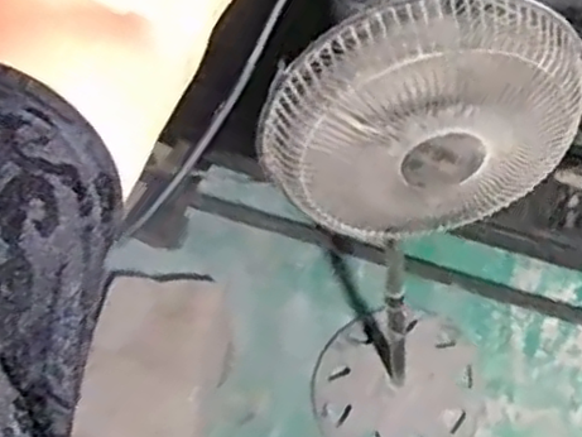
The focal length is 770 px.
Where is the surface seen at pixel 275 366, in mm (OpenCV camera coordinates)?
(-15, 253, 1362)

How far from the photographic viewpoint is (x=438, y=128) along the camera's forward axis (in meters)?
0.565

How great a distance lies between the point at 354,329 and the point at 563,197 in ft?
1.553

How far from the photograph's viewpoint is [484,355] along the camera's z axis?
133.9cm

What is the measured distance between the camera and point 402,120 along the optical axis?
1.846ft

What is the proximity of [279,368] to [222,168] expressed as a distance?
382 mm

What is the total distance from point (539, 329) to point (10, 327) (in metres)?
1.246

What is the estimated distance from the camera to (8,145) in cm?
26.4

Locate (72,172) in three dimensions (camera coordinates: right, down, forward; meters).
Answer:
(-0.067, -0.015, 0.274)

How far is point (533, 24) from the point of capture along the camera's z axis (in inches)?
20.84

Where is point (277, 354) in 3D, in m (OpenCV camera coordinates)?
(-0.013, 0.234, 1.374)

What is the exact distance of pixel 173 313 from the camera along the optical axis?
1398mm

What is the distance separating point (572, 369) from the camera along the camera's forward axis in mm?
1297

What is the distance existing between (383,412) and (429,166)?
31.34 inches

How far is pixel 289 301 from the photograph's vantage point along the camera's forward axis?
1.429 meters

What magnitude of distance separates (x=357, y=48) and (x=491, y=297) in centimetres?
95.3

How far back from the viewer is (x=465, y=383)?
131.1cm

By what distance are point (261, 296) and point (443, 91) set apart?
0.934 metres
